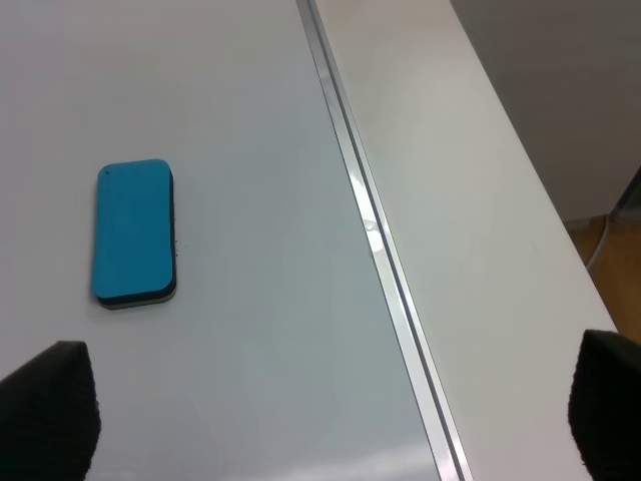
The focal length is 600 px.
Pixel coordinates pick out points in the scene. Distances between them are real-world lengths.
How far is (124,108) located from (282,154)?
0.454 feet

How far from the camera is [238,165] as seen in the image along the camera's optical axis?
447 millimetres

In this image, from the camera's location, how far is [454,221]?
0.41 meters

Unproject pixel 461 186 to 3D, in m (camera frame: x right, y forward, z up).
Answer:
(0.103, 0.433, 0.041)

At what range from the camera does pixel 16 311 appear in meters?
0.38

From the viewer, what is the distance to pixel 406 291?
38.2cm

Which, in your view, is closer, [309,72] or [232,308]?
[232,308]

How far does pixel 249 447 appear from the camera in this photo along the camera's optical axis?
32.5 centimetres

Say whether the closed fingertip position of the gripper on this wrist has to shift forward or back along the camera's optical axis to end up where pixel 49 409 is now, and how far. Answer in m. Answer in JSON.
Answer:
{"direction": "back", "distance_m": 0.021}

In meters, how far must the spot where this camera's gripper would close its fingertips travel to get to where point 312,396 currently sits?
0.23

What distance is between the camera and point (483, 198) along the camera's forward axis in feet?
1.40

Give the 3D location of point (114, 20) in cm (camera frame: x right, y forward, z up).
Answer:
(-18.6, 55.7, 20.4)

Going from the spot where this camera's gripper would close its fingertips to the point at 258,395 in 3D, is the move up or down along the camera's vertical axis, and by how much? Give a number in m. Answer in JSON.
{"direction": "down", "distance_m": 0.055}

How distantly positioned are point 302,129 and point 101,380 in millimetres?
235

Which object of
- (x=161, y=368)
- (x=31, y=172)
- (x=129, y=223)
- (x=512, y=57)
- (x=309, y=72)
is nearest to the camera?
(x=161, y=368)

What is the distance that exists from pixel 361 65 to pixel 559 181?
0.65m

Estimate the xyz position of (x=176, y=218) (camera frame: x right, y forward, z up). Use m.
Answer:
(-0.098, 0.419, 0.018)

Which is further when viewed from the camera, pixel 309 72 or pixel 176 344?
pixel 309 72

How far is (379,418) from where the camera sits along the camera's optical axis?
0.33 metres

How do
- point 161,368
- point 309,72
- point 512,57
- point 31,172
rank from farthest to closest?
1. point 512,57
2. point 309,72
3. point 31,172
4. point 161,368

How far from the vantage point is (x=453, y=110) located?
480mm

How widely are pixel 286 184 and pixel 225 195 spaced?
4.4cm

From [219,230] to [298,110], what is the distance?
0.13 meters

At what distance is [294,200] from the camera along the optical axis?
427 millimetres

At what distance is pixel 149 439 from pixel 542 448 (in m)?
0.21

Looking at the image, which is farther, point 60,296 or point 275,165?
point 275,165

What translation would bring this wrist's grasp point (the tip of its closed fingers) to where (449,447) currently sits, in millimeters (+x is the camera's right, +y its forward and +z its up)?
(65, 205, -78)
